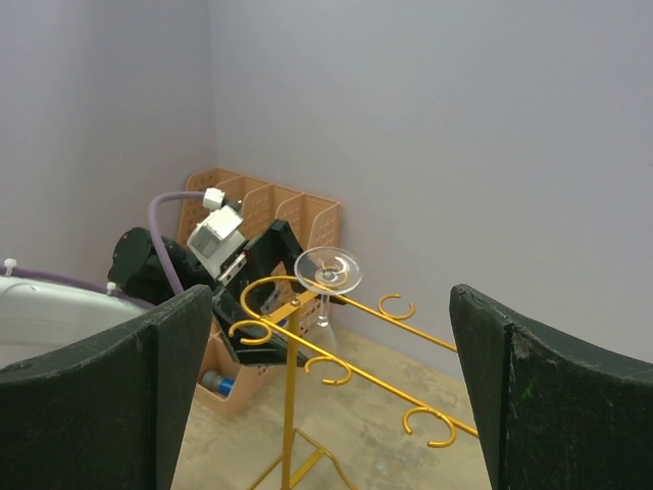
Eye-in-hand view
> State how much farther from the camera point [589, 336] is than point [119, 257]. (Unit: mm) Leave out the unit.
184
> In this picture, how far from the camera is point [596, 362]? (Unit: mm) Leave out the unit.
75
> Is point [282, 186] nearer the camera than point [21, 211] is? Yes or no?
no
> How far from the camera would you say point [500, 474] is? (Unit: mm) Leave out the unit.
106
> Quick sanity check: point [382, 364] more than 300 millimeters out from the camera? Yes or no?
yes
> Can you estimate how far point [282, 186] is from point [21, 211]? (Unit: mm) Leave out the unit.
437
